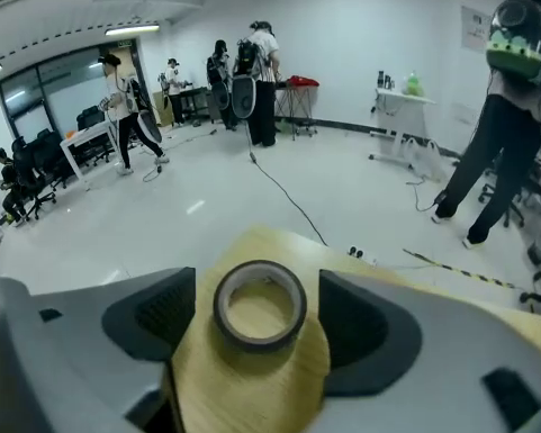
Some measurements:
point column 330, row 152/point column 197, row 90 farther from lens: Point column 197, row 90
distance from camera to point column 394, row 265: 0.91 m
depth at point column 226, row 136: 2.63 m
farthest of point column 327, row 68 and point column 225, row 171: Point column 327, row 68
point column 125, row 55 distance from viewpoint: 2.17 m
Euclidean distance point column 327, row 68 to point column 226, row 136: 2.06 m
